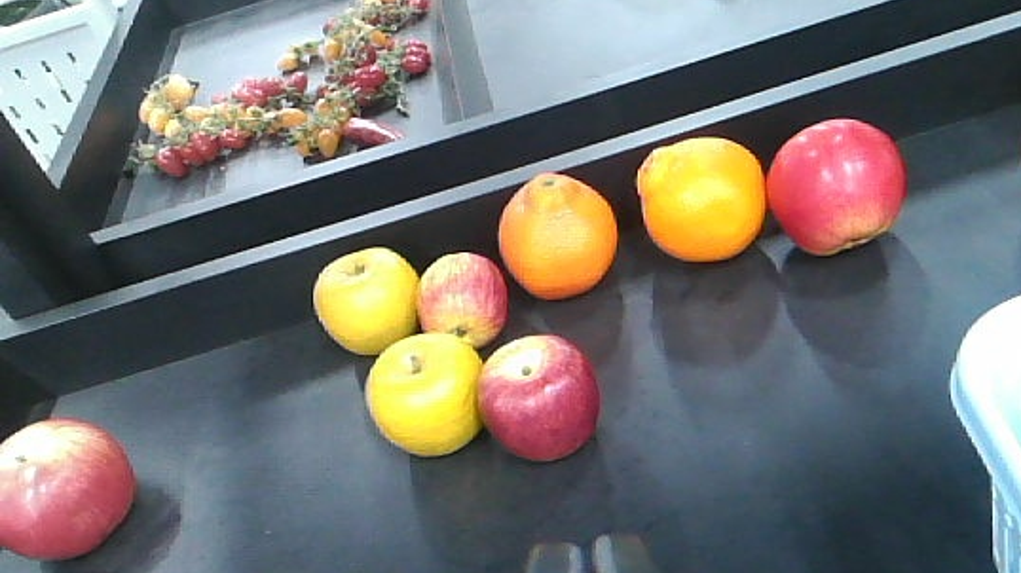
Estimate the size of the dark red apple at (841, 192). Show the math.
Actual size ≈ 9.0 cm
Edge pixels: (809, 127), (866, 242)
Size in pixels = √((866 - 809)² + (242 - 127)²) = 128 px
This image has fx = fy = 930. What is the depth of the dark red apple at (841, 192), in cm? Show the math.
Distance from the camera = focal length × actual size / size in pixels = 930 × 9.0 / 128 = 65.4 cm
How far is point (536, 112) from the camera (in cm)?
81.8
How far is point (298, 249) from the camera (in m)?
0.744
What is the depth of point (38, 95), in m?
1.314
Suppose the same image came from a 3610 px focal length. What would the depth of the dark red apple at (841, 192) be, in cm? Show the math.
Distance from the camera = focal length × actual size / size in pixels = 3610 × 9.0 / 128 = 253.8 cm
